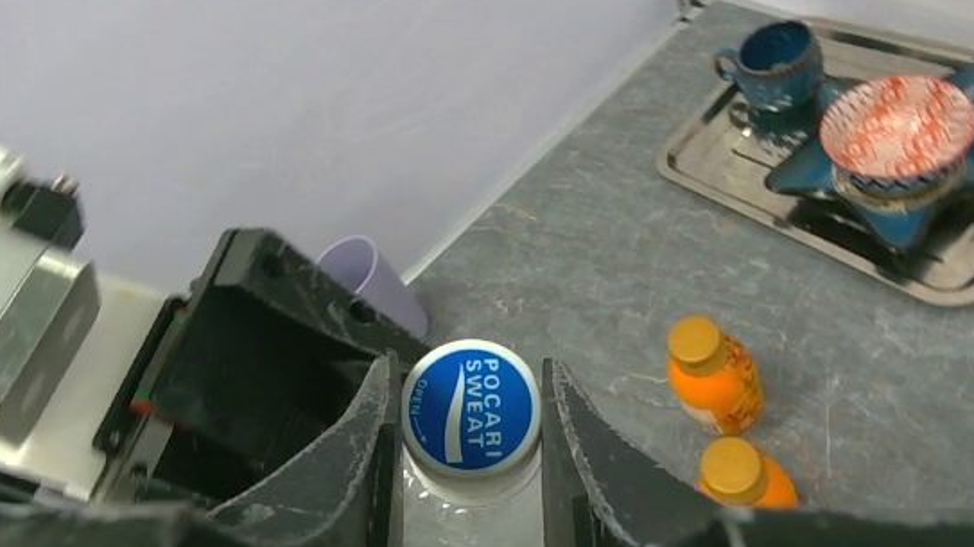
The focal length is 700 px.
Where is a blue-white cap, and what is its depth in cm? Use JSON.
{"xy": [470, 399], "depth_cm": 14.0}
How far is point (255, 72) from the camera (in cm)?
70.6
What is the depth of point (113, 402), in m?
0.194
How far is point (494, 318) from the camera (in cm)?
76.8
